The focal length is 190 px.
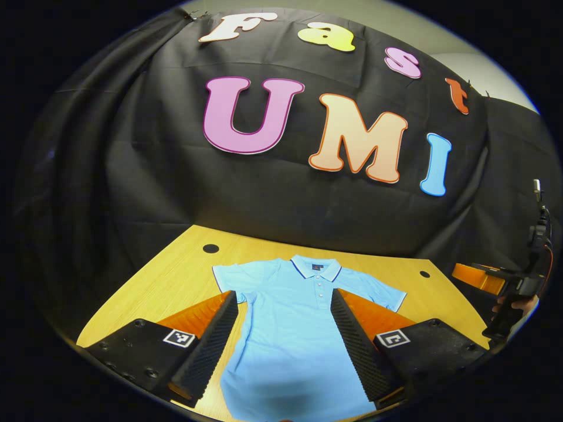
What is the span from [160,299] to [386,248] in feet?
2.535

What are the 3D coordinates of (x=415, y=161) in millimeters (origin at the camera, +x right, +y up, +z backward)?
(477, 206, -526)

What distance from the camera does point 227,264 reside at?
1.639 feet

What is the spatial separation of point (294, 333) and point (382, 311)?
27.8cm

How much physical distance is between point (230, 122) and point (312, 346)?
685 mm

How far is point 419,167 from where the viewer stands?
53.1 centimetres

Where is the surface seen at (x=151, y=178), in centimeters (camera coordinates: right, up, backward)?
(-47.9, 13.9, -56.2)

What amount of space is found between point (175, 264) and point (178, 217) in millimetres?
271

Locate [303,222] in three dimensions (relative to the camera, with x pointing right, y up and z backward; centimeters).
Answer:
(7.6, -4.5, -64.1)

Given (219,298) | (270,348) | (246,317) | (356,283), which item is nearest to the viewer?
(219,298)

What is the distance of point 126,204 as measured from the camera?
563 millimetres

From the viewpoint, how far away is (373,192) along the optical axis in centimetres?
58.2

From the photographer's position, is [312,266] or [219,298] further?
[312,266]

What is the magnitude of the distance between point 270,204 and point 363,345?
57.3 cm

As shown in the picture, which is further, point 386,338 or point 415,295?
point 415,295

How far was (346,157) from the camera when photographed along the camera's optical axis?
0.545m

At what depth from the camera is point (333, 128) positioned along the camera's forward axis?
1.678ft

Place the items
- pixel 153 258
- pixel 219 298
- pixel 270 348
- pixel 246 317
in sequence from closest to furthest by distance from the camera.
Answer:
1. pixel 219 298
2. pixel 270 348
3. pixel 246 317
4. pixel 153 258

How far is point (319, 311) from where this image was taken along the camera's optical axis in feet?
1.195

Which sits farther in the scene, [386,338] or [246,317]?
[246,317]

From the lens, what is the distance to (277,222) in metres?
0.647

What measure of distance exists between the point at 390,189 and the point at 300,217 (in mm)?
338

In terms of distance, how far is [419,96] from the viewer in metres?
0.432
